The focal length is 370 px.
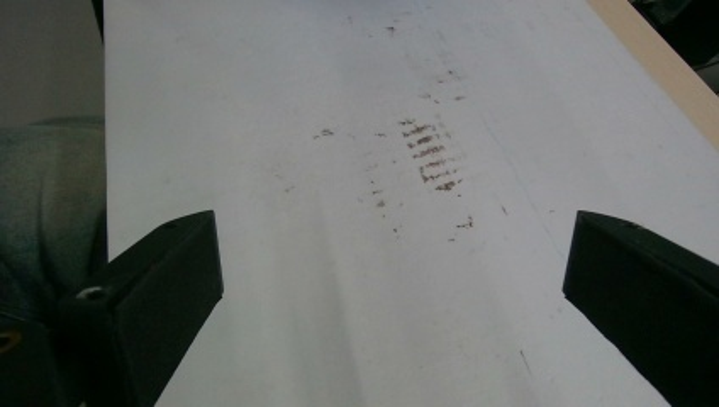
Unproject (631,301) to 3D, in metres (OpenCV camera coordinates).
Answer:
(0.056, 0.020, 0.076)

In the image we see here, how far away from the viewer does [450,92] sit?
0.331 metres

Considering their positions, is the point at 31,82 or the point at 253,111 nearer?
the point at 253,111

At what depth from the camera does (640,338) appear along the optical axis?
2.94 inches

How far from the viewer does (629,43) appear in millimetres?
394

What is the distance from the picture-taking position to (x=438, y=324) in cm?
23.6

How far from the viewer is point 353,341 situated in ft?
0.742

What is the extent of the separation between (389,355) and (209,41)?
0.988 feet

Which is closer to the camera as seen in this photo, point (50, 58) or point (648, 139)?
point (648, 139)

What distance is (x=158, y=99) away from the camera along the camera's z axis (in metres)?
0.294

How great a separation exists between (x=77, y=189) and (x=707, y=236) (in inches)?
22.64

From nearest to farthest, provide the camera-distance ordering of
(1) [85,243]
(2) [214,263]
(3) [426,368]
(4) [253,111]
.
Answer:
(2) [214,263], (3) [426,368], (4) [253,111], (1) [85,243]

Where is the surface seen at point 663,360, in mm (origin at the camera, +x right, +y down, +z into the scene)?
(58, 30, 70)

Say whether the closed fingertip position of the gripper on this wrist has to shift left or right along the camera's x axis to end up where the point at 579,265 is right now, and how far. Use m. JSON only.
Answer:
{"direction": "right", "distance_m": 0.045}

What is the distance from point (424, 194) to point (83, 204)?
0.351 metres

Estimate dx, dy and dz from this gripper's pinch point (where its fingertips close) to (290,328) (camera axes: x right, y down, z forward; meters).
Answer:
(-0.051, 0.070, 0.113)

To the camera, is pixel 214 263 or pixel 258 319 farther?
pixel 258 319

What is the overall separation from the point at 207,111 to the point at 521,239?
0.262 m

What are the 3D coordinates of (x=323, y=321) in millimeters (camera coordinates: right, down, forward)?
(-22, 74, 230)

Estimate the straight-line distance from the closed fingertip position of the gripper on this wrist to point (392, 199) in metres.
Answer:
0.163

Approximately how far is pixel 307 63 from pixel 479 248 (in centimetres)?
21.5

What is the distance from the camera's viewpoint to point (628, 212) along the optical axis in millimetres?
292

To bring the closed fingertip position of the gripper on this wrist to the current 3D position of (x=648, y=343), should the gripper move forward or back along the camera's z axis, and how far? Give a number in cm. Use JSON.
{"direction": "back", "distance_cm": 4.0}

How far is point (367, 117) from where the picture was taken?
12.11 inches

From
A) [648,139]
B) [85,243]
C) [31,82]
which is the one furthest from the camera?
[31,82]

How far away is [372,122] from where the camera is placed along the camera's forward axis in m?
0.306

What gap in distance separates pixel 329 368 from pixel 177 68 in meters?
0.269
